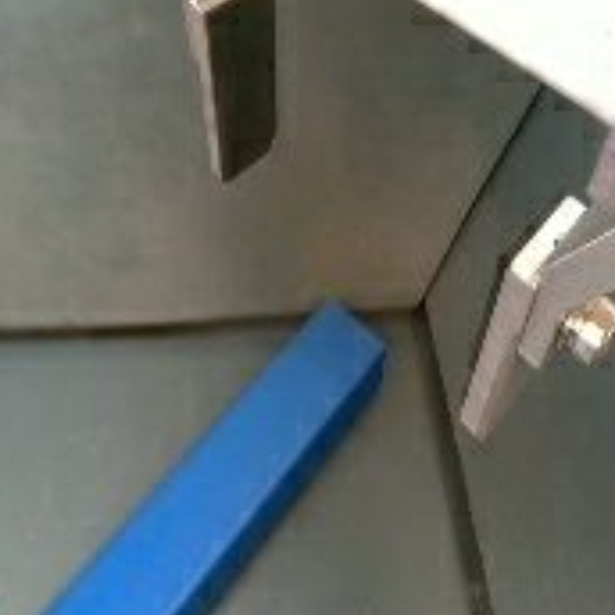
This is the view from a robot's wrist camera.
1. If you measured straight from the spot at (480, 455) to the spot at (602, 244) with a ruler, what would you get in meters?
0.124 m.
2. Which is the more faraway one, the spot at (101, 513) or the spot at (602, 244)?
The spot at (101, 513).
3. Estimate how far from the lens the spot at (348, 5) is. [meters]
0.245 m.
4. Note to self: check how much farther the spot at (480, 455) is from the camera than the spot at (191, 552). [meters]
0.030 m.
5. Which has more distance from the camera: the spot at (255, 273) or the spot at (559, 584)?
The spot at (255, 273).
6. need distance the spot at (101, 513) to the spot at (191, 552)
[meters]
0.049 m.
7. Judging from the image, how far is the spot at (255, 273) from the spot at (559, 584) in meters?
0.151 m.
